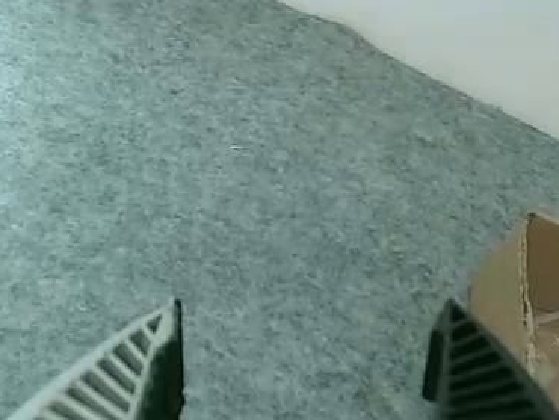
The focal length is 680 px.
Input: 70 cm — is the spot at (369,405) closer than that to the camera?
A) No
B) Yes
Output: B
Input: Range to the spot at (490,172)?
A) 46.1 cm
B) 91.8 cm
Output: A
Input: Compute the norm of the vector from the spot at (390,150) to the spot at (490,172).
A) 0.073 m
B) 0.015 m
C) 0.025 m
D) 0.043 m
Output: A
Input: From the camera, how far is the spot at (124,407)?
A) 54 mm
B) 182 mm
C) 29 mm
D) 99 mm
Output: D
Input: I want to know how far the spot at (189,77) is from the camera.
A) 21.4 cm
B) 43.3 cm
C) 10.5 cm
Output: B
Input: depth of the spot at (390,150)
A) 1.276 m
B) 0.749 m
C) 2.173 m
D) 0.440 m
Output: D
